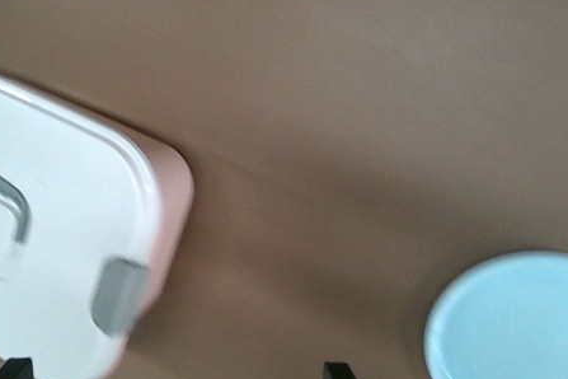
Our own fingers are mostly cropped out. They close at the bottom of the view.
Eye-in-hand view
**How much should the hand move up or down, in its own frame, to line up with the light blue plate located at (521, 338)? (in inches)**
Down: 4.0 in.

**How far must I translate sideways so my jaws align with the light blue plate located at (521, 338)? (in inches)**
Right: 11.3 in.

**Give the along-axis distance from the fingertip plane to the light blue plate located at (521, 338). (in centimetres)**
26.0 cm.

